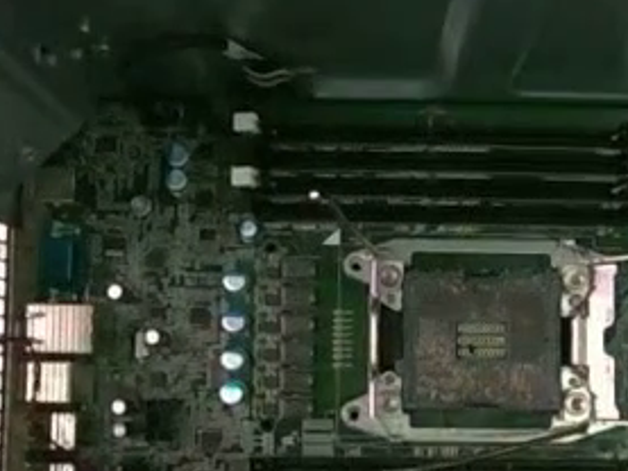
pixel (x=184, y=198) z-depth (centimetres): 34.7
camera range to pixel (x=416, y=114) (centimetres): 34.7
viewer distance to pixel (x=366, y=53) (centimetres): 29.9
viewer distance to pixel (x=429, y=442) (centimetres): 32.6
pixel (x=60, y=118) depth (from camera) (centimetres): 28.9
